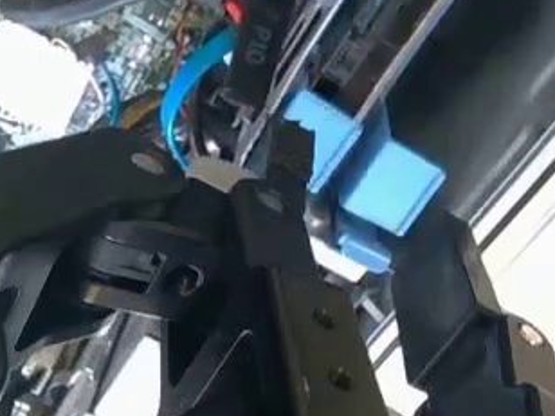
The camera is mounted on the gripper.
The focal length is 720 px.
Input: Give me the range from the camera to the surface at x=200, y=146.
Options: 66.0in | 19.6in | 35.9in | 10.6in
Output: 10.6in
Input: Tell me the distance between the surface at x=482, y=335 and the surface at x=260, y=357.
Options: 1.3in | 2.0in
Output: 2.0in
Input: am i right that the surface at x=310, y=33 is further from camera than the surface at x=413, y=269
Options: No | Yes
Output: Yes
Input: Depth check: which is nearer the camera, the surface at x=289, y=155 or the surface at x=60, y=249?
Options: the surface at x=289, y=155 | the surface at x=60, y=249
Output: the surface at x=60, y=249
